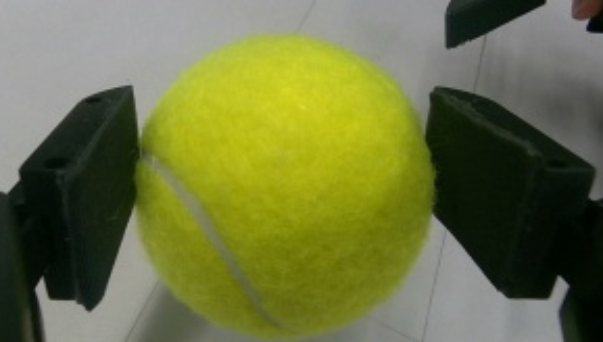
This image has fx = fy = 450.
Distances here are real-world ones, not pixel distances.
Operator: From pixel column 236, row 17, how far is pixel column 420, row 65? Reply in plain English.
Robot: The distance is about 0.096 metres.
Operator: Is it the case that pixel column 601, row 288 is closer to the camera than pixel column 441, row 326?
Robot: Yes
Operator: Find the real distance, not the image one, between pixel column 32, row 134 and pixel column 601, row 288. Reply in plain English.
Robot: It comes to 0.169 metres.
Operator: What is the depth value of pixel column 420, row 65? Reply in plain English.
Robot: Estimated at 0.237 metres.
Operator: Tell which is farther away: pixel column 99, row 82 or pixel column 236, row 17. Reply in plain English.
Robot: Pixel column 236, row 17 is deeper.
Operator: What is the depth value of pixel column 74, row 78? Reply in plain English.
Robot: It's 0.173 metres away.
